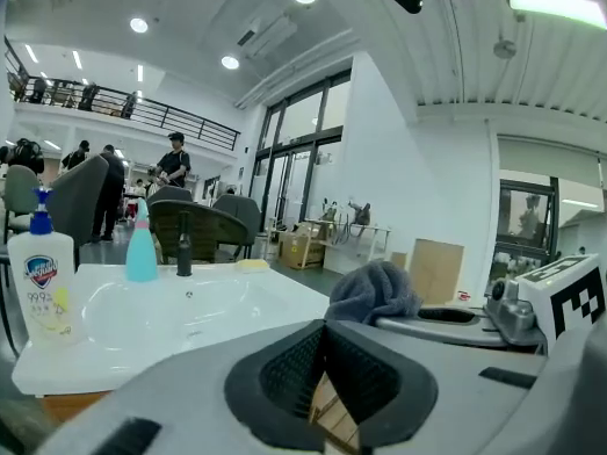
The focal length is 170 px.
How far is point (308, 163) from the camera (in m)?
3.789
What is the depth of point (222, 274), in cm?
50.0
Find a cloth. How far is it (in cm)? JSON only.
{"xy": [377, 289], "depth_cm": 15.3}
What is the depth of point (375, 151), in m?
2.551
